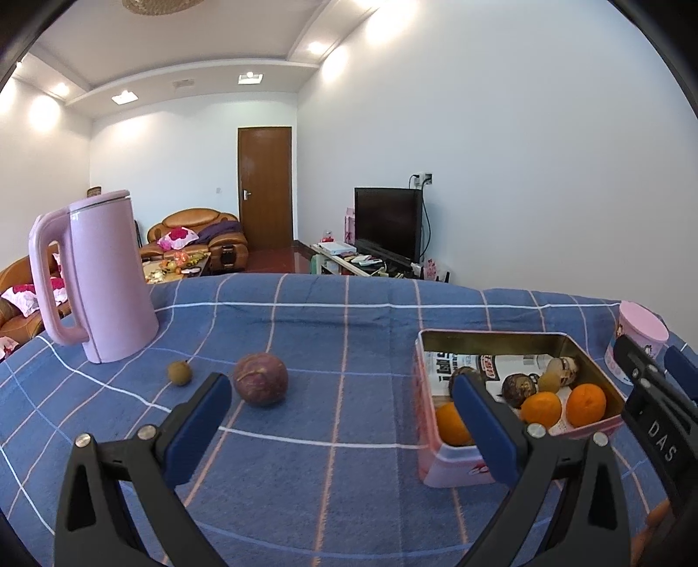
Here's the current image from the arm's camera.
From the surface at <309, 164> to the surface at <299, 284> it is 3.61 metres.
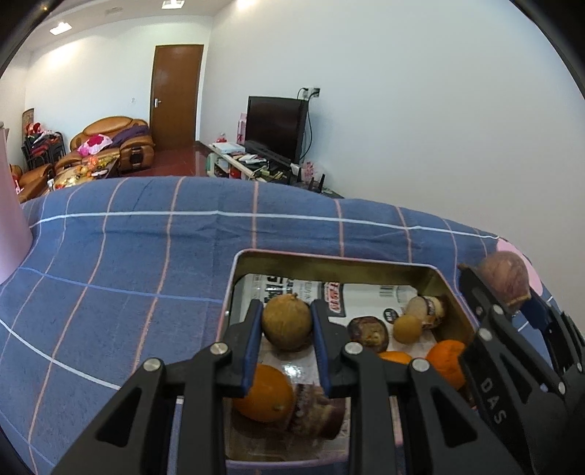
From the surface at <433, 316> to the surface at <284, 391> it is 0.15 metres.
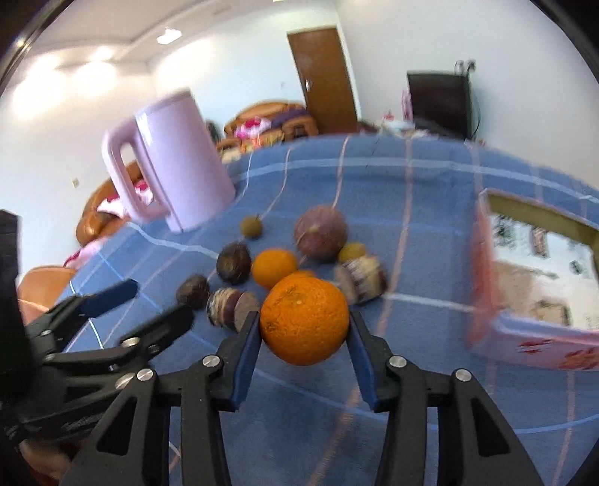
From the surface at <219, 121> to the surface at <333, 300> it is 4.47 metres.
